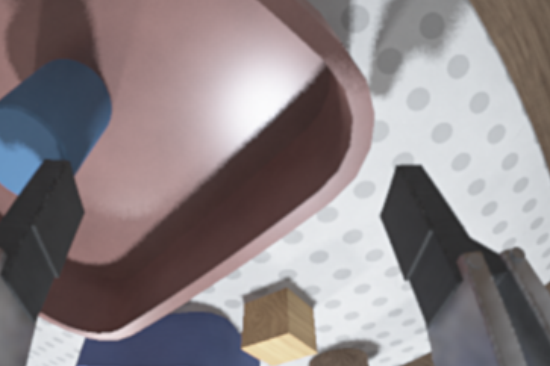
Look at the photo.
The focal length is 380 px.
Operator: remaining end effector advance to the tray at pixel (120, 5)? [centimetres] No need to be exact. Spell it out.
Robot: five centimetres
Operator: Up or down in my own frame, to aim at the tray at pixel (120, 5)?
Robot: up
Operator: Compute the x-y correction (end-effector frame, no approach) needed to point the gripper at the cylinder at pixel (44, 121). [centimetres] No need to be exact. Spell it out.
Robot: left by six centimetres, then up by two centimetres
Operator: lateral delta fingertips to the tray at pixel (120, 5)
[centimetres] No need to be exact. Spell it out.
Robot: left by four centimetres
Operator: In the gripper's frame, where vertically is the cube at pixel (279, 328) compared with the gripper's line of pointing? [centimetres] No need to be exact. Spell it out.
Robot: down by twelve centimetres
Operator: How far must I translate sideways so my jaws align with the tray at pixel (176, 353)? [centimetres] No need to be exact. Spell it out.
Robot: left by four centimetres
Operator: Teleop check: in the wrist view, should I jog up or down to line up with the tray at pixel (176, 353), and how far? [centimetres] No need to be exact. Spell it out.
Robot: down by sixteen centimetres
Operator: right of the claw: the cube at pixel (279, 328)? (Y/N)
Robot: Y
